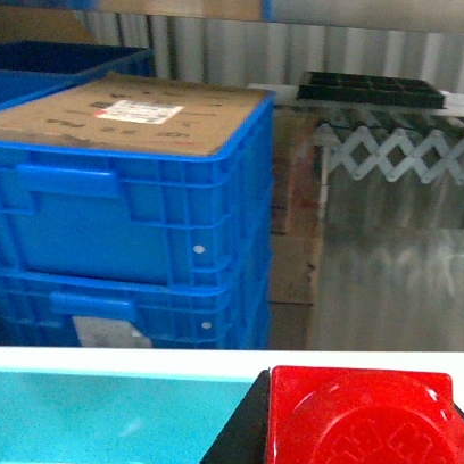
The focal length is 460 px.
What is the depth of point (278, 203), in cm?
92.9
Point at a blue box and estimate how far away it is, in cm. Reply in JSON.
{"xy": [38, 304], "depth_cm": 57.2}
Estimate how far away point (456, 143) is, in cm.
137.2
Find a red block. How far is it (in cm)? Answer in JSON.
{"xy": [374, 461], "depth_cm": 6.3}
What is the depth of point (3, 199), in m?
0.502
